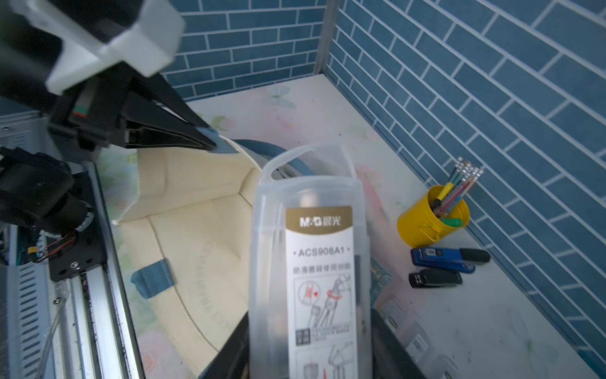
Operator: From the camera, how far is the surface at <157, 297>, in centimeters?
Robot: About 33.1 centimeters.
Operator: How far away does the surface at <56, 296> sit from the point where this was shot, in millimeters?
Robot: About 342 millimeters.
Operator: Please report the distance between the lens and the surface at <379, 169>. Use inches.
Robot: About 25.0 inches.
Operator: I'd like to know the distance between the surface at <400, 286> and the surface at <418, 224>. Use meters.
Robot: About 0.133 meters.
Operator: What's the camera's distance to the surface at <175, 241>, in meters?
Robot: About 0.357 meters.
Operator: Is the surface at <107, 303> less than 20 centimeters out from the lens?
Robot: No.
